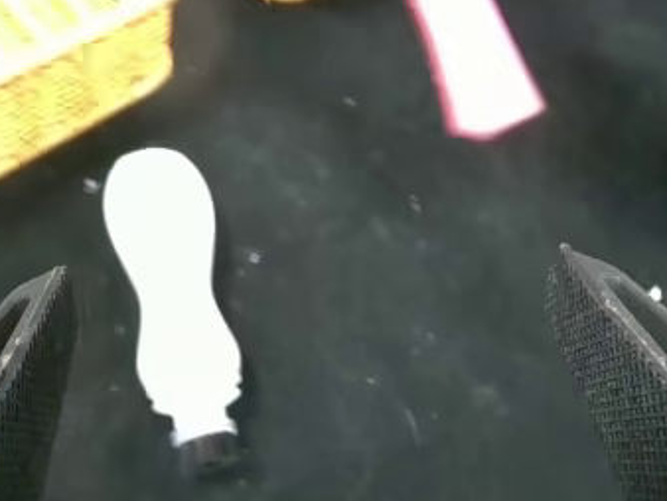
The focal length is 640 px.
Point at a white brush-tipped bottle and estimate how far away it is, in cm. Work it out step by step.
Position in the image: (160, 208)
Edges: (145, 148), (214, 466)
Size in the image = √((214 − 145)² + (466 − 148)²) = 325 px
Physical size ≈ 14.9 cm
Distance = focal length × physical size / size in the image = 640 × 14.9 / 325 = 29.3 cm
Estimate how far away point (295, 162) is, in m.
0.353
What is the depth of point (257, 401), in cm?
29.8
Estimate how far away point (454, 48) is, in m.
0.412
